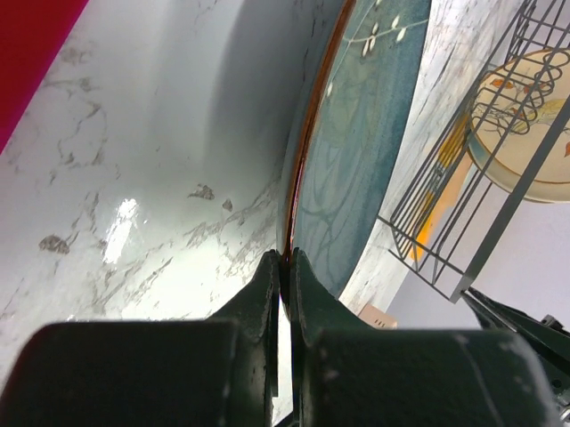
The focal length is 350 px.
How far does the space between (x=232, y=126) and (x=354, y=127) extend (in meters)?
0.086

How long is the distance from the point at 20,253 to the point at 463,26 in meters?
0.392

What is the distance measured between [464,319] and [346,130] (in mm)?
790

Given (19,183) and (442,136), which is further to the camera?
(442,136)

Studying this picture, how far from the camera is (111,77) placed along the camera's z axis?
0.105 m

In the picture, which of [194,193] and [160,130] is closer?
[160,130]

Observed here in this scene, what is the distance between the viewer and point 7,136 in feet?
0.285

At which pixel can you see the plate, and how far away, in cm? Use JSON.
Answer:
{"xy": [356, 160], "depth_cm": 22.2}

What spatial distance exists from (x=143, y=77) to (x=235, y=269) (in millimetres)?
126

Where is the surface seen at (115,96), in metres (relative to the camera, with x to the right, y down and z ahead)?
(-0.055, -0.037, 0.108)

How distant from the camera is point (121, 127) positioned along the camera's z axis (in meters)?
0.115

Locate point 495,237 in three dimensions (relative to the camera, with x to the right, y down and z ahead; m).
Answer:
(0.190, 0.021, 0.320)

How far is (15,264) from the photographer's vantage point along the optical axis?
108 millimetres

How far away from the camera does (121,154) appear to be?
11.9 cm

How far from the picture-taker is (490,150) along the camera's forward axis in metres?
0.459

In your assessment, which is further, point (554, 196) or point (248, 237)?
point (554, 196)

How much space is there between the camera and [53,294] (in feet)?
0.404

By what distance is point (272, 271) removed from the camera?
0.378 ft
